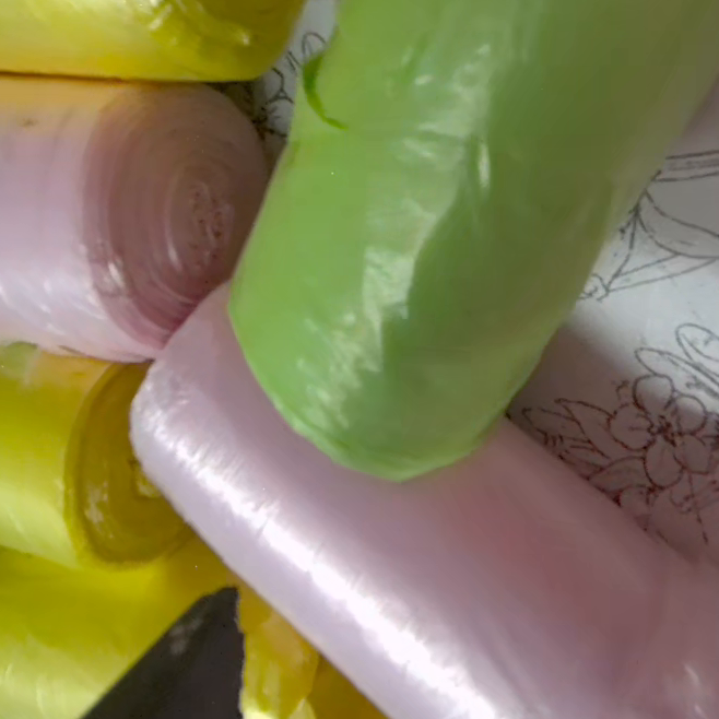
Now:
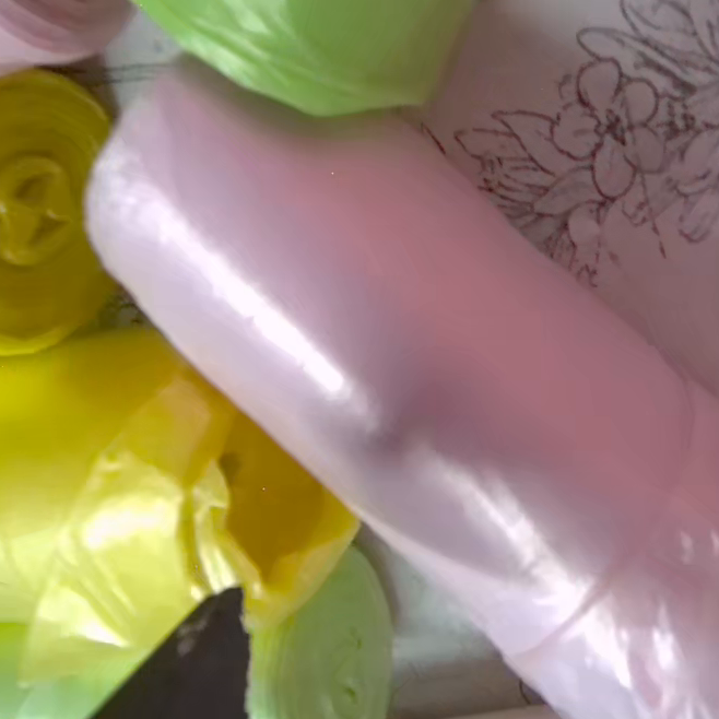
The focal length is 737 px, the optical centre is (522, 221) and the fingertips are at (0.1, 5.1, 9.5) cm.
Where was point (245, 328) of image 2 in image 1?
[319, 594]
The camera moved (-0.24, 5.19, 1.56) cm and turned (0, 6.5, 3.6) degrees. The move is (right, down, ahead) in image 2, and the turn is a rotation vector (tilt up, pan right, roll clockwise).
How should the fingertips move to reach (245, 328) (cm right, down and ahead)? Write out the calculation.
In image 1: (319, 594)
Lens distortion: small
Without the rotation = (319, 594) rotated by (0, -6.5, -3.6) degrees = (251, 623)
Shift in y = 623 - 328 = 295 px
Pixels from centre = 623 - 221 = 402 px
Depth = (focal length * move down - pixels from centre * move ahead) / shift = (737 * 5.19 - 402 * 1.56) / 295 = (3825.03 - 627.12) / 295 = 3197.91 / 295 = 10.8 cm
Right of the camera = (x - centre x) * depth / focal length = (245 - 522) * 10.8 / 737 = -4.1 cm
Down from the camera = (y - centre y) * depth / focal length = (328 - 221) * 10.8 / 737 = 1.6 cm
From the fingertips = (right, down, depth) - fingertips = (-4.1, 1.6, 10.8) - (0.1, 5.1, 9.5) = (-4.2, -3.5, 1.3) cm
Is that point where the fingertips would close? no
